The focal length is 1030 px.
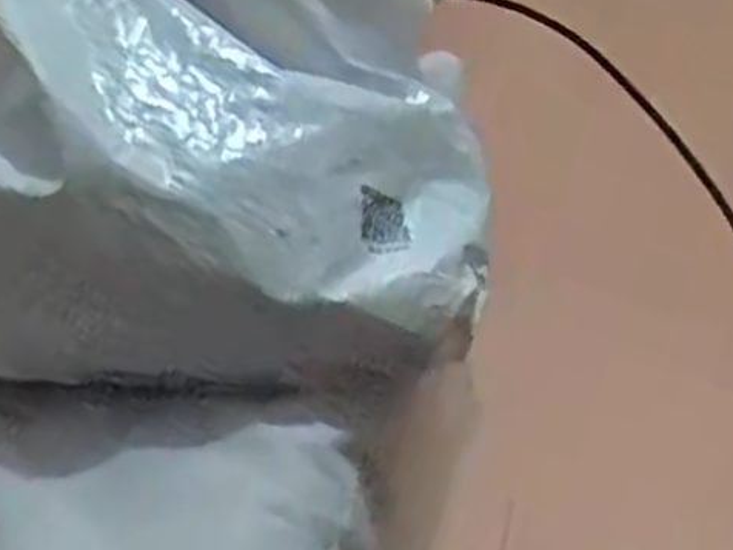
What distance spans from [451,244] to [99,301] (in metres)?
0.156

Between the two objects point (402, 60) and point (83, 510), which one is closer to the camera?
point (83, 510)

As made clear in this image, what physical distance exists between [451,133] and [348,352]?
14.4cm

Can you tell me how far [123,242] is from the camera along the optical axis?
439mm

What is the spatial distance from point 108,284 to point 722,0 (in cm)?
39.6

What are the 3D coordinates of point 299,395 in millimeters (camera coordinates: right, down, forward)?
(-28, 52, 458)

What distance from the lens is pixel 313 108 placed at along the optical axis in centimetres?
47.7

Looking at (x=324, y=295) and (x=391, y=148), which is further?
(x=391, y=148)

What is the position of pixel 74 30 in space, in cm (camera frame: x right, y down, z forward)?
(-12.6, -10.7, 47.0)

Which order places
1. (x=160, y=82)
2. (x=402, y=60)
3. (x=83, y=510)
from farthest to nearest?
(x=402, y=60), (x=160, y=82), (x=83, y=510)

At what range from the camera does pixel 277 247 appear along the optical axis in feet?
1.457

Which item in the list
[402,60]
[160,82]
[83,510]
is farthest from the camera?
[402,60]

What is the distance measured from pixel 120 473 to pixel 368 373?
0.106 meters

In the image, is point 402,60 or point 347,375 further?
point 402,60

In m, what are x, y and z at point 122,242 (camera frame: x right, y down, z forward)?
(-0.098, -0.014, 0.439)

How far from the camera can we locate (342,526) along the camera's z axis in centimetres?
42.8

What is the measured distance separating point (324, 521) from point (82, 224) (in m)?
0.155

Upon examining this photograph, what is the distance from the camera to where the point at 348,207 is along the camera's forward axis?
46.9 cm

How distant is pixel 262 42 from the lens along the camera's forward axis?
53.8 cm

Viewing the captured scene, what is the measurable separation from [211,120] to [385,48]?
5.41 inches

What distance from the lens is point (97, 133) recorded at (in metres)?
0.440

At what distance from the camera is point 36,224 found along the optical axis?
0.440 meters

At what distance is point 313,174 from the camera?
465 mm
